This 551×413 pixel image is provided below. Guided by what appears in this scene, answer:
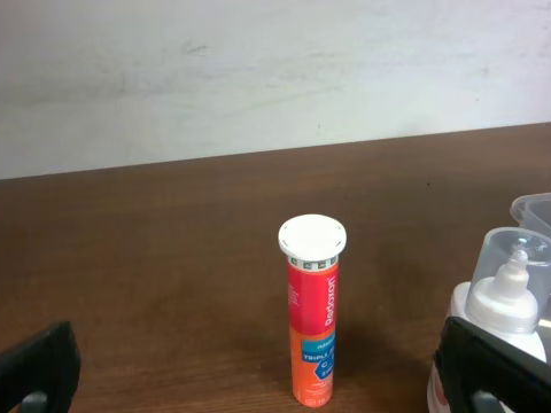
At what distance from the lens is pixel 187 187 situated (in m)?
0.537

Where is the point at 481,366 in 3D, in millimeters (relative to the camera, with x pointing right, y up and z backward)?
(43, -33, -78)

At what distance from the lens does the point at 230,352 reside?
0.965 feet

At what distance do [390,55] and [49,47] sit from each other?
499 mm

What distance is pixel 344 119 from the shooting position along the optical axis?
2.033 feet

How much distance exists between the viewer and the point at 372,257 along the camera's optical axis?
0.383 m

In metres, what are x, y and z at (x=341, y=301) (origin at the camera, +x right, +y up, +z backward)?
(0.058, -0.084, -0.334)

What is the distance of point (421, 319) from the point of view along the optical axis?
0.312 m

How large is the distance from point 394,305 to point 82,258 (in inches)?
13.10

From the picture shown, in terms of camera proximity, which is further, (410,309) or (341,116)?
(341,116)

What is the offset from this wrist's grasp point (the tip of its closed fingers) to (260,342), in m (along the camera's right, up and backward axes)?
(-0.008, -0.076, -0.206)

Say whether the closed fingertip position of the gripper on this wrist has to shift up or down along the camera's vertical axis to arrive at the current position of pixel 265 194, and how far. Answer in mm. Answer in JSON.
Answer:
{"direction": "up", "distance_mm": 50}

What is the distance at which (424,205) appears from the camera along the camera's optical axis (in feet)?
1.505

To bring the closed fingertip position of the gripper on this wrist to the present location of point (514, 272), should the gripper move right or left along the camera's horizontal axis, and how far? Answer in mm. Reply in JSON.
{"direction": "right", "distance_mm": 122}

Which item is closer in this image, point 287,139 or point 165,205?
point 165,205

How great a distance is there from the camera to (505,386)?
0.235 feet

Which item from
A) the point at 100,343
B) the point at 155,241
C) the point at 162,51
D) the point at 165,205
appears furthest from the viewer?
the point at 162,51

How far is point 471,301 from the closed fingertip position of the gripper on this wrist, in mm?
152

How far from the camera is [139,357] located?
29.4 cm

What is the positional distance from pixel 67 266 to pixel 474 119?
0.654 m

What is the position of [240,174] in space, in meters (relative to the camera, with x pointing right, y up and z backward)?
(-0.053, 0.048, -0.562)

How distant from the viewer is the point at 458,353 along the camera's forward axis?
8.7 cm

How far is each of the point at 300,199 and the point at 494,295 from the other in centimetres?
31.3

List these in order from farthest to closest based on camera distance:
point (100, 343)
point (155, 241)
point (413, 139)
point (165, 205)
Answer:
point (413, 139)
point (165, 205)
point (155, 241)
point (100, 343)

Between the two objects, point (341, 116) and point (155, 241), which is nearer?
point (155, 241)

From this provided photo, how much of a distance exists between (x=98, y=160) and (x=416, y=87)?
532mm
